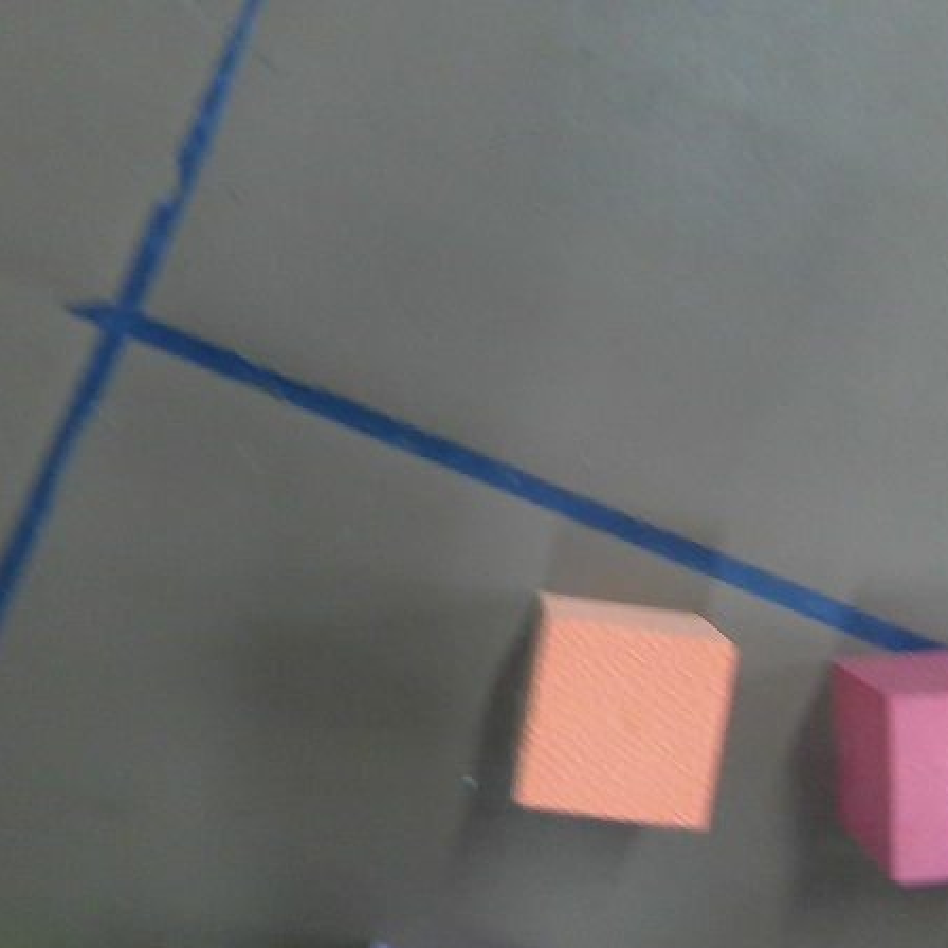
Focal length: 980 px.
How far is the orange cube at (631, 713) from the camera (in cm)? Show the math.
Physical size ~ 6.2 cm
Edges: (528, 699), (725, 727)
Size in pixels = sqrt((725 - 528)**2 + (727 - 699)**2) = 199 px
Depth = focal length * physical size / size in pixels = 980 * 6.2 / 199 = 30.5 cm
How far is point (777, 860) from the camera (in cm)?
36.6
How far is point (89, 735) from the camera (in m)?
0.36
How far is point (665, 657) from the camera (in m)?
0.30
